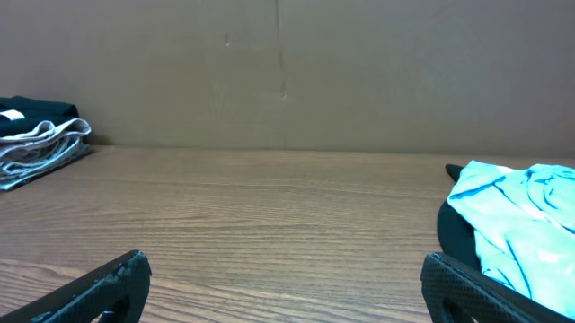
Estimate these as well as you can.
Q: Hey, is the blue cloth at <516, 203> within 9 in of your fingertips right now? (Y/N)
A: N.
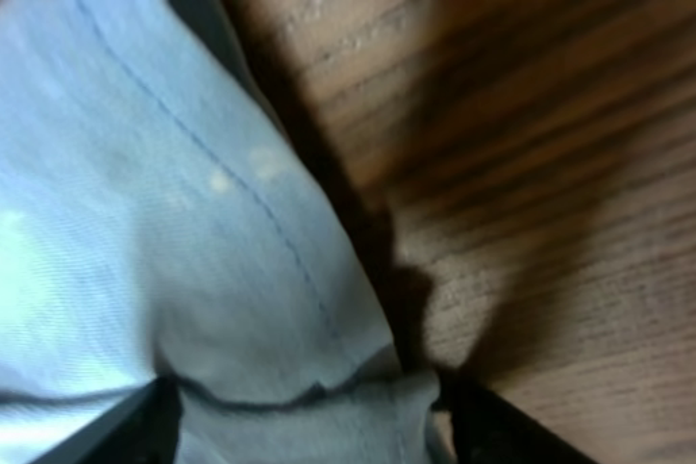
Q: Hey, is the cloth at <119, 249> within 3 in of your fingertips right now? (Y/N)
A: Y.
